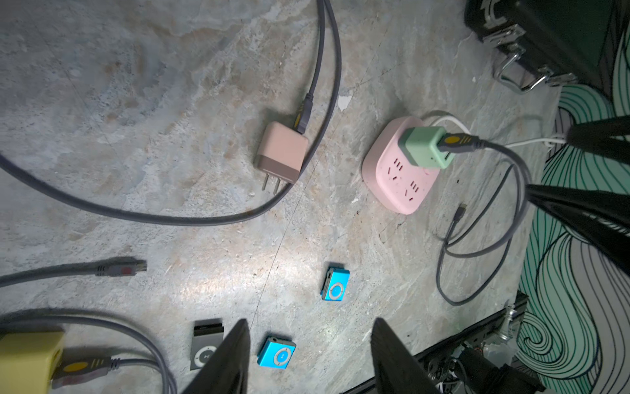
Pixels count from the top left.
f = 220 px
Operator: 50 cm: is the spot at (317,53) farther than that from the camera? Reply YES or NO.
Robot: NO
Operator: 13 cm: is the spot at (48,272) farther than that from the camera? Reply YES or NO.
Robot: YES
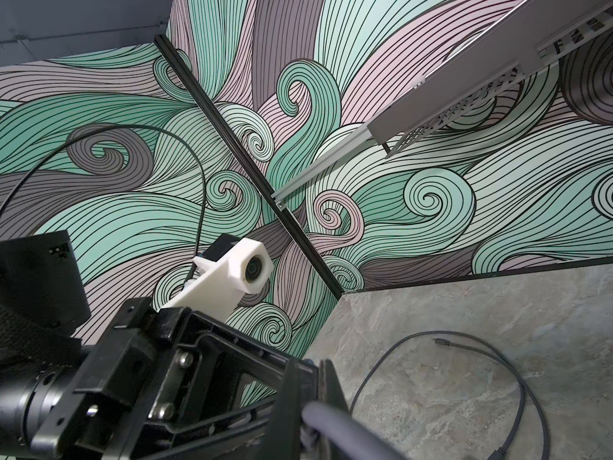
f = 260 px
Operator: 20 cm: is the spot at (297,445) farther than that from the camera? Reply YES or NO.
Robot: NO
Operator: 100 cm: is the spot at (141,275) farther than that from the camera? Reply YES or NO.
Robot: NO
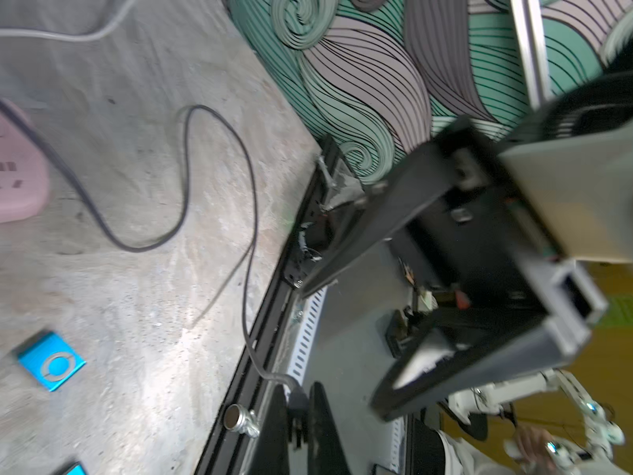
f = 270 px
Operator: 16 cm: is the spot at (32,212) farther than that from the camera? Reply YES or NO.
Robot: YES
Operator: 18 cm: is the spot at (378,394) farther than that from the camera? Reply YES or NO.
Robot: NO
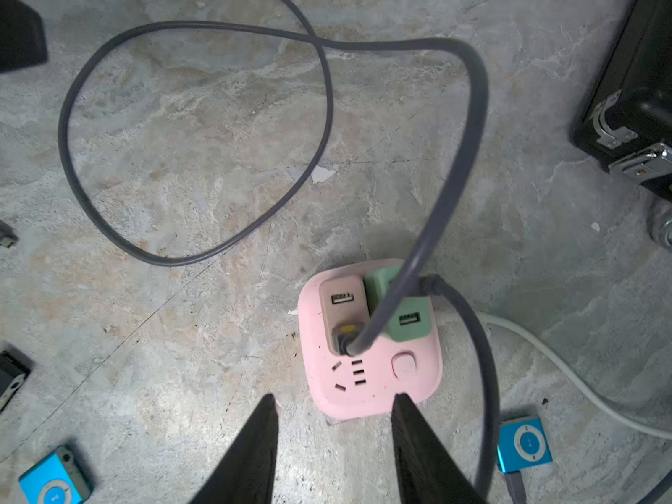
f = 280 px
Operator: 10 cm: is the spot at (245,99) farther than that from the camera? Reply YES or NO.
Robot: YES
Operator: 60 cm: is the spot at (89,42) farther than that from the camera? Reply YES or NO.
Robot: NO
